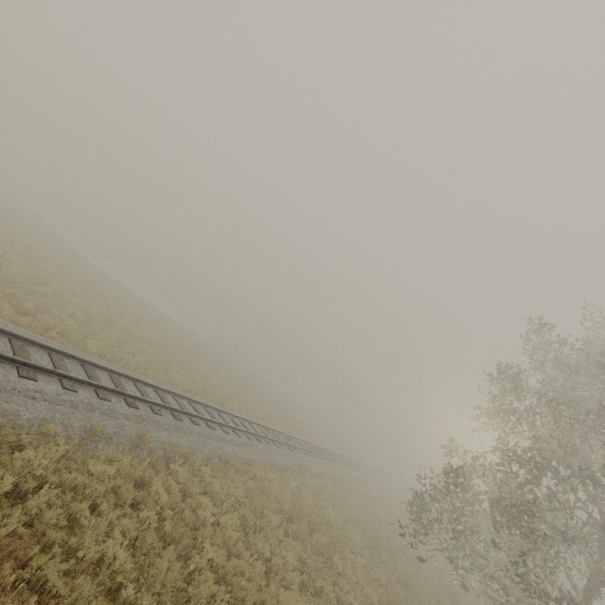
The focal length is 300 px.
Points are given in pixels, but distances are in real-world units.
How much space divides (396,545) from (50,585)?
776 inches

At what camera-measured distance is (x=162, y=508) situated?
7.71 metres

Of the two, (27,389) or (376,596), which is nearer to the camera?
(27,389)

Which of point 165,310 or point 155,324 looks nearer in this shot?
point 155,324

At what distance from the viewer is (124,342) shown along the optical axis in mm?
17234

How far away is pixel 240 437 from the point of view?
1523cm

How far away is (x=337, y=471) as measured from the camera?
1031 inches

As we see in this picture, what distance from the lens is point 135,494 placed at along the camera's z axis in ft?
24.4

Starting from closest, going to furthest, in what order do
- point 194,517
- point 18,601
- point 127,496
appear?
point 18,601
point 127,496
point 194,517

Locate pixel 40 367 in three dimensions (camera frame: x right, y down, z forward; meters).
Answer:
(-6.99, 1.73, 8.06)

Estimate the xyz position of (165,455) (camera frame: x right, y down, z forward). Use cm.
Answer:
(-435, 486, 963)

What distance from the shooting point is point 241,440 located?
15031 mm

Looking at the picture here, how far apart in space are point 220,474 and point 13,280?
1348 cm

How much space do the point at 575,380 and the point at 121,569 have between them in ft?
58.9

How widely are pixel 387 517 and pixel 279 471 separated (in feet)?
44.2

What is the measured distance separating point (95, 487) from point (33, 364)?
389 centimetres

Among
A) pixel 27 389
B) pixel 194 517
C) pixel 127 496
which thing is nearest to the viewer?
pixel 127 496

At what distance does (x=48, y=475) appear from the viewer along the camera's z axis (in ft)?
19.8

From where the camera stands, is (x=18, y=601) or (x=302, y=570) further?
(x=302, y=570)

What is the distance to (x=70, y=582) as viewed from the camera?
4.93 m

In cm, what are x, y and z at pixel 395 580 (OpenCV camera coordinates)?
(414, 1237, 1345)

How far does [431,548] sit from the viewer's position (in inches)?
998
